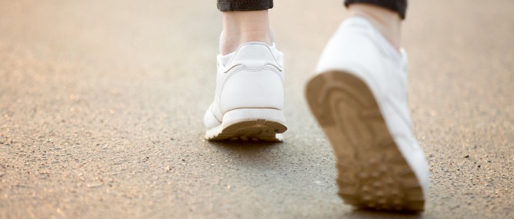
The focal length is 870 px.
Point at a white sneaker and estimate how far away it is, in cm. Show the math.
Pixel: (369, 120)
Endpoints: (344, 23), (392, 209)
Apparent size = √((392 − 344)² + (209 − 23)²) = 192 px
Physical size ≈ 20.0 cm
Depth = focal length × physical size ÷ apparent size = 870 × 20.0 ÷ 192 = 90.6 cm
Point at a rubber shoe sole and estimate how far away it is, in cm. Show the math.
Pixel: (362, 146)
Endpoints: (322, 74), (399, 210)
Apparent size = √((399 − 322)² + (210 − 74)²) = 156 px
Physical size ≈ 16.2 cm
Depth = focal length × physical size ÷ apparent size = 870 × 16.2 ÷ 156 = 90.3 cm
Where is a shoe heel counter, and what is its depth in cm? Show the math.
Pixel: (253, 90)
Endpoints: (220, 95), (283, 84)
Apparent size = √((283 − 220)² + (95 − 84)²) = 64 px
Physical size ≈ 8.2 cm
Depth = focal length × physical size ÷ apparent size = 870 × 8.2 ÷ 64 = 111.5 cm
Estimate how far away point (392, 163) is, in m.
0.91
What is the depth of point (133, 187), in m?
1.03
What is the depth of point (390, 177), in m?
0.92
